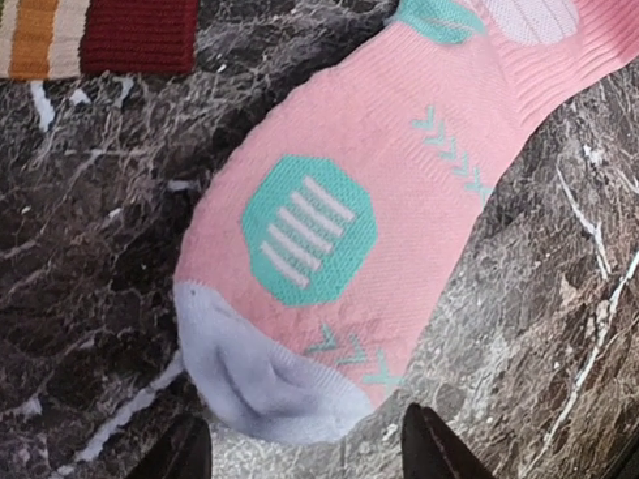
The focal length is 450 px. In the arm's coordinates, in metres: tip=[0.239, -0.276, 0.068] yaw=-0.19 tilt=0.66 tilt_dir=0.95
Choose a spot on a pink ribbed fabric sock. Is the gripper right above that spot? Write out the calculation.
Pink ribbed fabric sock: pixel (326, 238)
Where the gripper would land: (274, 397)
Gap right in the picture ≈ 0.021 m
Gap up in the picture ≈ 0.047 m
Picture right, in the arm's axes = (cos(yaw), sin(yaw)) = (cos(-0.19), sin(-0.19)) = (0.982, -0.189)
Picture up, in the arm's axes = (-sin(yaw), cos(yaw)) = (0.189, 0.982)
Move = gap right * picture right + gap up * picture up = 0.021 * (0.982, -0.189) + 0.047 * (0.189, 0.982) = (0.030, 0.042) m
New position = tip + move = (0.239, -0.276) + (0.030, 0.042) = (0.269, -0.234) m
Distance to move = sqrt(0.030^2 + 0.042^2) = 0.052 m
Lined up (within 0.02 m)? 0.052 >= 0.02, so no
